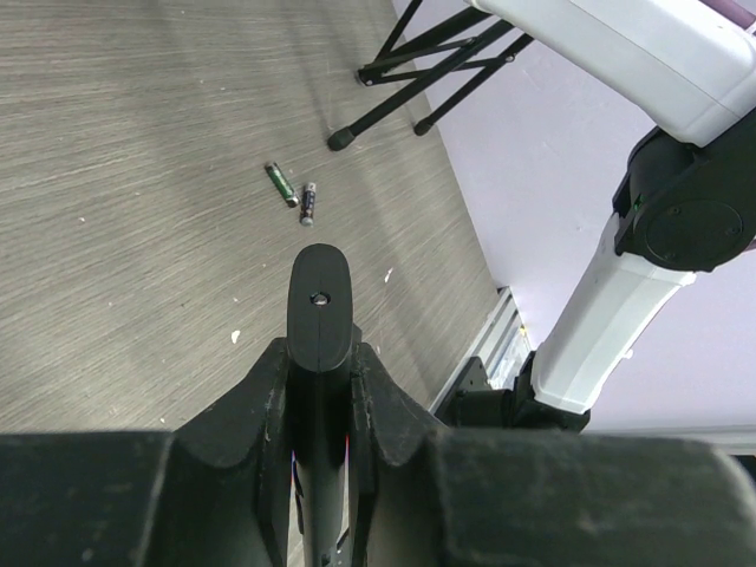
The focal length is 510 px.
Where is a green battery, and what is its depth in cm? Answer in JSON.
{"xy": [286, 189], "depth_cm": 44.6}
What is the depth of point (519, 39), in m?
0.544
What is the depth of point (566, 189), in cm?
73.1
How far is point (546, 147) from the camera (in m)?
0.720
